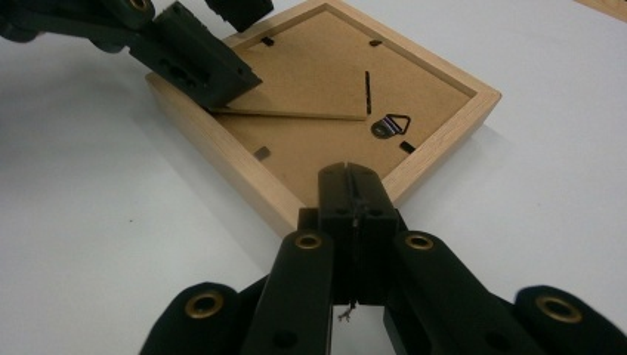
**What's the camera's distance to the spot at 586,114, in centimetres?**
19.4 cm.

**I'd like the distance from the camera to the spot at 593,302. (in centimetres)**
13.2 cm.

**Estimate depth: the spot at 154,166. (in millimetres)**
157 mm.

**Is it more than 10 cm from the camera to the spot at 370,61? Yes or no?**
Yes.

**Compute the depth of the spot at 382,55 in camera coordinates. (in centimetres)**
17.1 cm.

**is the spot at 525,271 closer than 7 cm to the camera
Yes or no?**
No.

